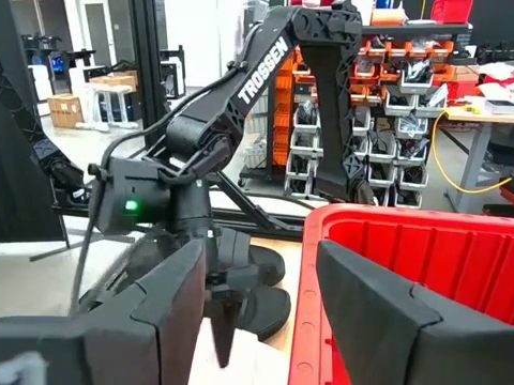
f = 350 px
1. Operator question: is the black rubber slide sandal at column 266, row 308 on the right of the gripper?
yes
2. Up or down, going by the wrist camera, to point the end effector at the black rubber slide sandal at column 266, row 308?
down
3. remaining TCP advance to the black rubber slide sandal at column 266, row 308 (cm)?
roughly 29.9 centimeters
